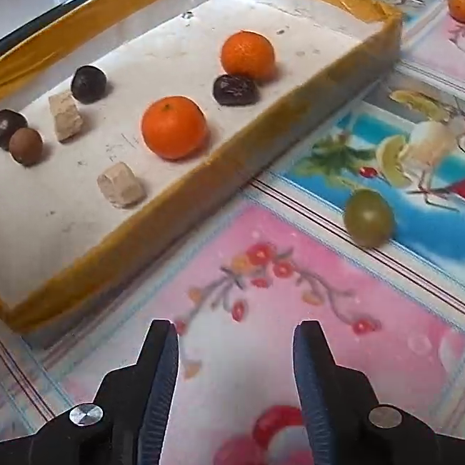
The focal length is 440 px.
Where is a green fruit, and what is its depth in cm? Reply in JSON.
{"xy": [370, 221], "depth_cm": 18.1}
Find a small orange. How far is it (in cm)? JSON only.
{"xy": [176, 130], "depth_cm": 22.0}
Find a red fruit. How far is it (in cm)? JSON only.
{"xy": [278, 417], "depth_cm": 15.1}
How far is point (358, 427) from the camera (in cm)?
7.5
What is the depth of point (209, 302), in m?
0.185
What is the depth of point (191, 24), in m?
0.331
